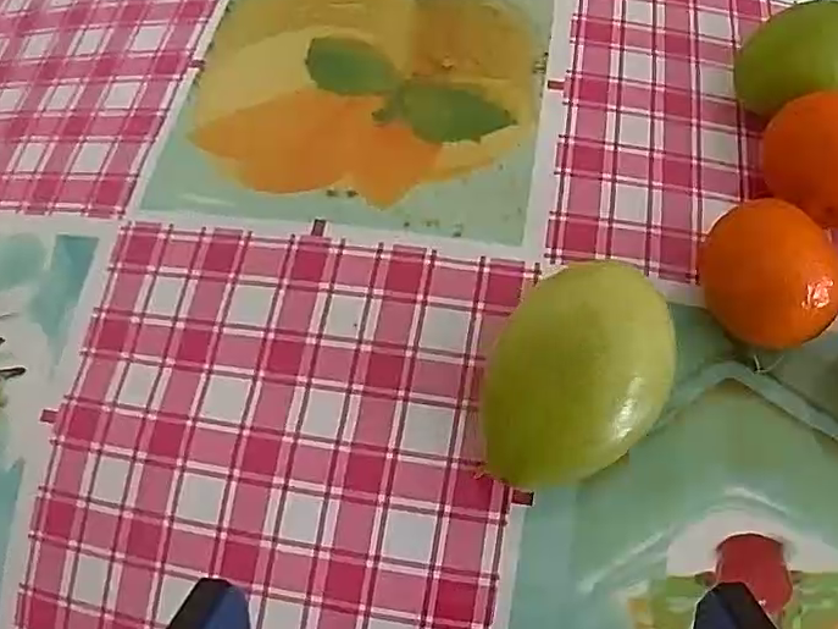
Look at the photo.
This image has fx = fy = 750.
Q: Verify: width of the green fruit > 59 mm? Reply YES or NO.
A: NO
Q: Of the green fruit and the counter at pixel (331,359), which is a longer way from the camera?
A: the counter
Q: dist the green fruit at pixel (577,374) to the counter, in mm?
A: 68 mm
